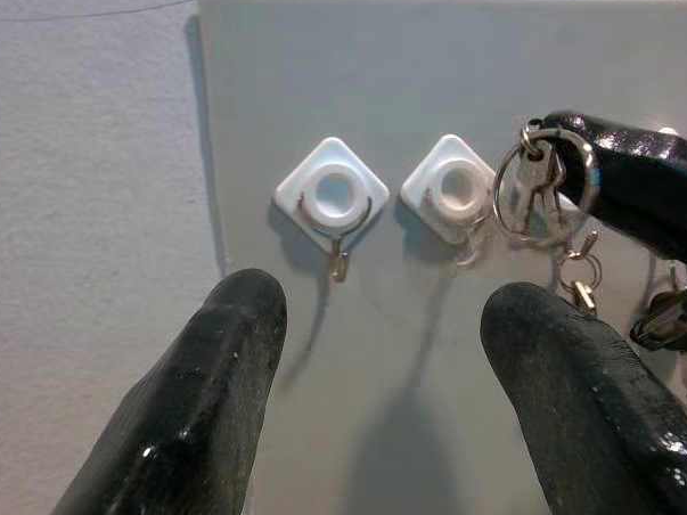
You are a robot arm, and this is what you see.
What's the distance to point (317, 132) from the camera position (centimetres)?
19.5
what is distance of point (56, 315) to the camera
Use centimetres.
19.2
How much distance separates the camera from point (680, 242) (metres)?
0.134
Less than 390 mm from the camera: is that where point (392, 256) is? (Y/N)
Y
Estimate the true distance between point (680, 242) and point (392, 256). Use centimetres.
10.6
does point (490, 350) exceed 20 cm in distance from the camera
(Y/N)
N
